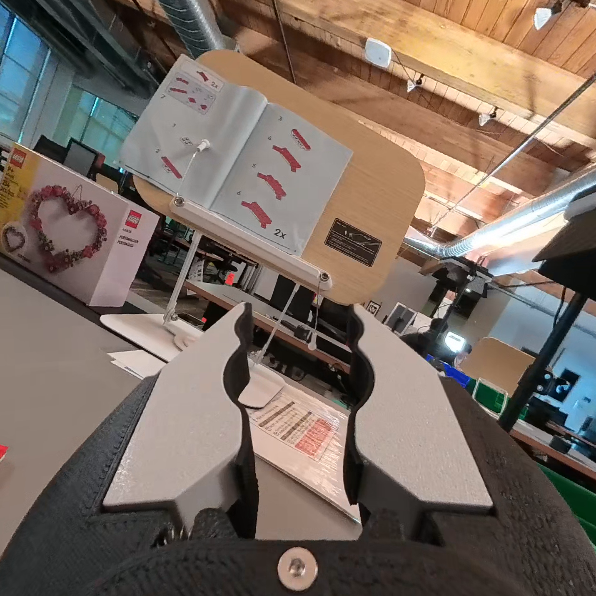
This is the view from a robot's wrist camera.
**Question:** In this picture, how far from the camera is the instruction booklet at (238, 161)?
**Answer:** 442 mm.

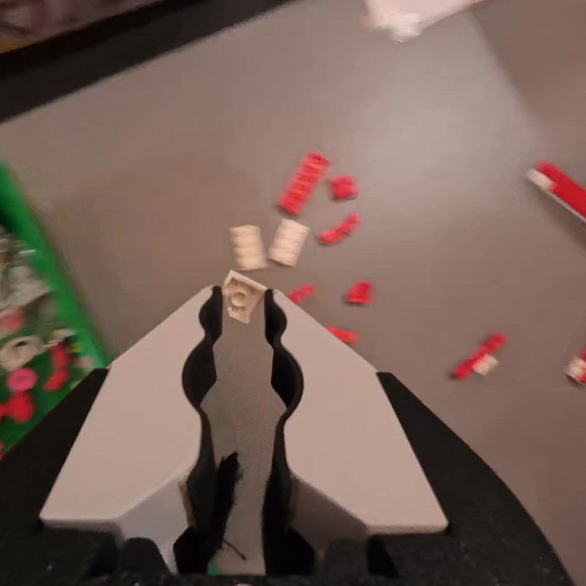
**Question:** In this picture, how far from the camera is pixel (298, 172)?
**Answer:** 315 mm.

